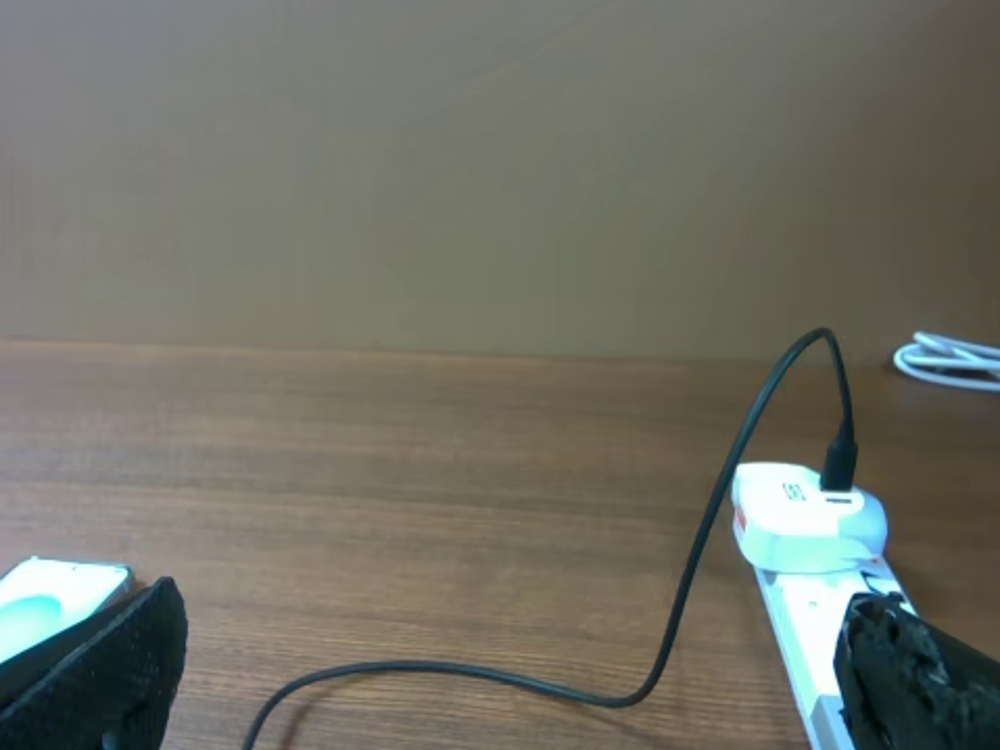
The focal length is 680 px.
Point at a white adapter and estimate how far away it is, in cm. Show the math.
Pixel: (808, 531)
Endpoints: (771, 616), (893, 572)
Size in the image = √((893 - 771)² + (616 - 572)²) = 130 px
Actual size ≈ 6.7 cm
Distance = focal length · actual size / size in the image = 680 · 6.7 / 130 = 35.0 cm
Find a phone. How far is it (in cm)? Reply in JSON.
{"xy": [49, 594], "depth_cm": 34.6}
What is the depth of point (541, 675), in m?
0.314
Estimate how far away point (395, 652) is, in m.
0.325
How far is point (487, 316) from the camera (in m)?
0.636
